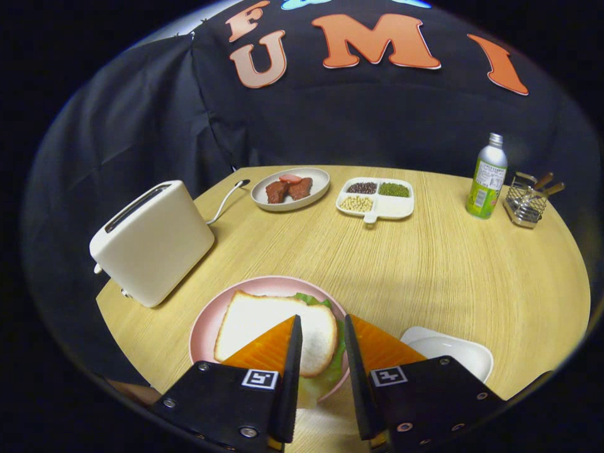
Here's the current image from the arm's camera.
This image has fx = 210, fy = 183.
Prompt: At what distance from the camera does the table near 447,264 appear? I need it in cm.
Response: 24.6

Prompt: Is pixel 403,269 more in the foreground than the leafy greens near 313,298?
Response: no

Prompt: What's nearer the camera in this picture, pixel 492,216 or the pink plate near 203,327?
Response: pink plate near 203,327

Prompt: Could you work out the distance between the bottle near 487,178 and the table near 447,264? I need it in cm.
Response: 18.9

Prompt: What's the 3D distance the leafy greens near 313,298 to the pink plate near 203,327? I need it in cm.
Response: 15.2

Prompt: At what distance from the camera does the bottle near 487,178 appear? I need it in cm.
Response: 23.3

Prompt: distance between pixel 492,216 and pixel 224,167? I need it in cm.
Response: 110.1

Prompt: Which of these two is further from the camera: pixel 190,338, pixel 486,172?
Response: pixel 486,172

